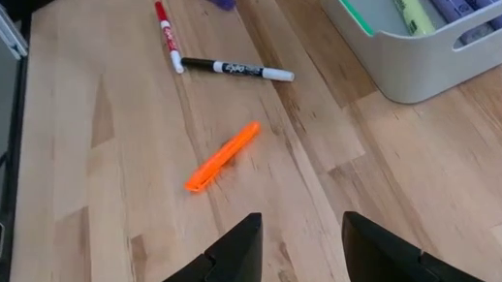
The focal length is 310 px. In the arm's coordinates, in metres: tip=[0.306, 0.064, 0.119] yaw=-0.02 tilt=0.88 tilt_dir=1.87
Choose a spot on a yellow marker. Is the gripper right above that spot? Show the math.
Yellow marker: pixel (418, 20)
Spot straight below the gripper: (355, 275)
Gap right in the image ≈ 0.077 m
Gap up in the image ≈ 0.203 m
Image right, in the arm's axes = (cos(yaw), sin(yaw)) = (cos(-0.02), sin(-0.02)) = (1.000, -0.020)
Image up, in the arm's axes = (-sin(yaw), cos(yaw)) = (0.020, 1.000)
Move = gap right · image right + gap up · image up = 0.077 · (1.000, -0.020) + 0.203 · (0.020, 1.000) = (0.081, 0.201) m
Target = tip + move = (0.306, 0.064) + (0.081, 0.201) = (0.387, 0.265) m
Length of the move = √(0.081² + 0.201²) = 0.217 m
Lined up (within 0.02 m)? 0.217 ≥ 0.02, so no
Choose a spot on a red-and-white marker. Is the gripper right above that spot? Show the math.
Red-and-white marker: pixel (161, 14)
Spot straight below the gripper: (355, 275)
Gap right in the image ≈ -0.205 m
Gap up in the image ≈ 0.324 m
Image right, in the arm's axes = (cos(yaw), sin(yaw)) = (cos(-0.02), sin(-0.02)) = (1.000, -0.020)
Image up, in the arm's axes = (-sin(yaw), cos(yaw)) = (0.020, 1.000)
Move = gap right · image right + gap up · image up = -0.205 · (1.000, -0.020) + 0.324 · (0.020, 1.000) = (-0.199, 0.328) m
Target = tip + move = (0.306, 0.064) + (-0.199, 0.328) = (0.107, 0.392) m
Length of the move = √((-0.199)² + 0.328²) = 0.384 m
Lined up (within 0.02 m)? 0.384 ≥ 0.02, so no
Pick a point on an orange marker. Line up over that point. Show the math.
Orange marker: pixel (208, 170)
Spot straight below the gripper: (355, 275)
Gap right in the image ≈ -0.116 m
Gap up in the image ≈ 0.093 m
Image right, in the arm's axes = (cos(yaw), sin(yaw)) = (cos(-0.02), sin(-0.02)) = (1.000, -0.020)
Image up, in the arm's axes = (-sin(yaw), cos(yaw)) = (0.020, 1.000)
Move = gap right · image right + gap up · image up = -0.116 · (1.000, -0.020) + 0.093 · (0.020, 1.000) = (-0.114, 0.095) m
Target = tip + move = (0.306, 0.064) + (-0.114, 0.095) = (0.192, 0.159) m
Length of the move = √((-0.114)² + 0.095²) = 0.148 m
Already lined up (within 0.02 m)? 0.148 ≥ 0.02, so no
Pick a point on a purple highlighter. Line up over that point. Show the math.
Purple highlighter: pixel (450, 12)
Spot straight below the gripper: (355, 275)
Gap right in the image ≈ 0.103 m
Gap up in the image ≈ 0.206 m
Image right, in the arm's axes = (cos(yaw), sin(yaw)) = (cos(-0.02), sin(-0.02)) = (1.000, -0.020)
Image up, in the arm's axes = (-sin(yaw), cos(yaw)) = (0.020, 1.000)
Move = gap right · image right + gap up · image up = 0.103 · (1.000, -0.020) + 0.206 · (0.020, 1.000) = (0.107, 0.204) m
Target = tip + move = (0.306, 0.064) + (0.107, 0.204) = (0.413, 0.268) m
Length of the move = √(0.107² + 0.204²) = 0.230 m
Already lined up (within 0.02 m)? 0.230 ≥ 0.02, so no
